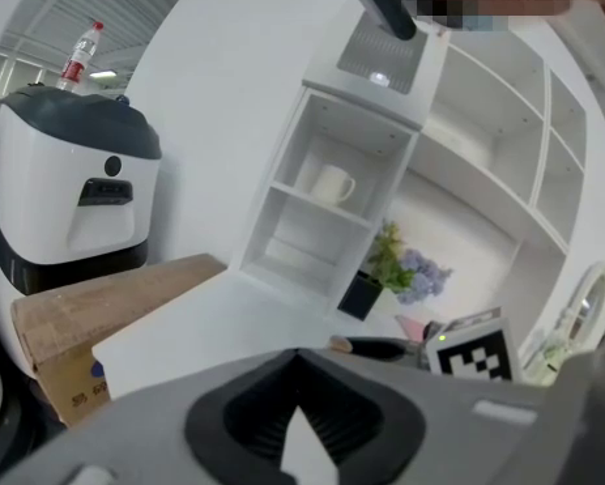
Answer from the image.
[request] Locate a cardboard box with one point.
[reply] (111,301)
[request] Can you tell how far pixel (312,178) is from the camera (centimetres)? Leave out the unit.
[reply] 68.7
